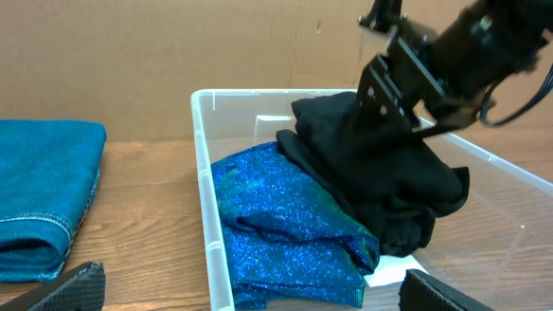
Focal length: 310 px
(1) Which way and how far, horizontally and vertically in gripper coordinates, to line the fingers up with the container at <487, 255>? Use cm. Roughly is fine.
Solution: 24 right, then 14 down
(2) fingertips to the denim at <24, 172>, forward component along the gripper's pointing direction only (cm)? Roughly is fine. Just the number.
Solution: 26
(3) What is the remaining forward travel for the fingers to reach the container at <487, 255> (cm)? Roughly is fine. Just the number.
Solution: 17
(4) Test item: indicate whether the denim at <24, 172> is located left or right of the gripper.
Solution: left
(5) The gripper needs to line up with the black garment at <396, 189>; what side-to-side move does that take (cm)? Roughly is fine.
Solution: 14 right
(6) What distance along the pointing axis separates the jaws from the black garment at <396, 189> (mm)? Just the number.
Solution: 190
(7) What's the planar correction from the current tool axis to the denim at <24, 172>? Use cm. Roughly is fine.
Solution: 28 left, then 9 down
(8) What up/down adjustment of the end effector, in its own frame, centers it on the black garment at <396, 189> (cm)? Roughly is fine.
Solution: 7 down
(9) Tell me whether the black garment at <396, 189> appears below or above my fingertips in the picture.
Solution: above
